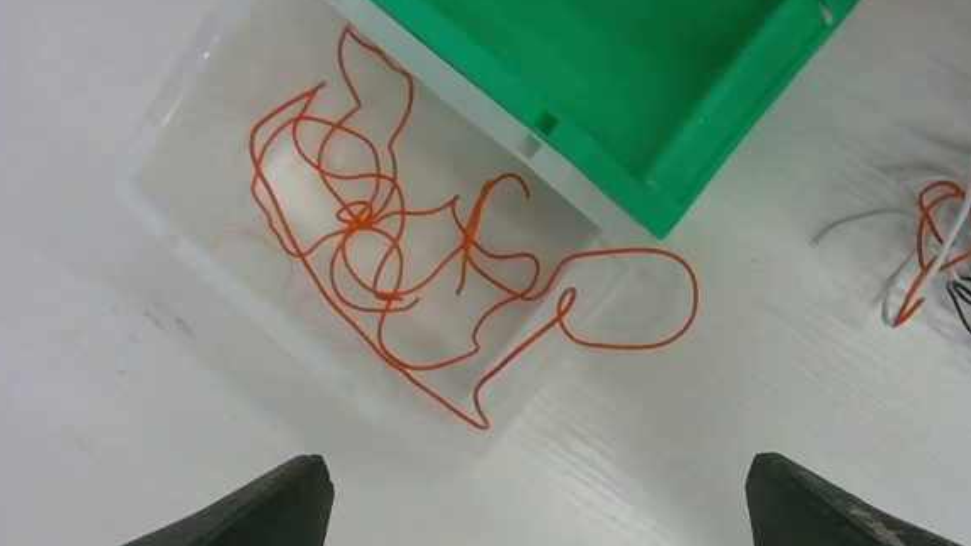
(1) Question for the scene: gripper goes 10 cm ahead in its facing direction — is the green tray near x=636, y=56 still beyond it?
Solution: yes
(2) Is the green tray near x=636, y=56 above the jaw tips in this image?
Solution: Yes.
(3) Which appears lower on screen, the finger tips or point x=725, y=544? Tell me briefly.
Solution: In the image, point x=725, y=544 appears lower than the finger tips.
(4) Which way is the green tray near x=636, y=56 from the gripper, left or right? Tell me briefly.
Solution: From what I can see, right.
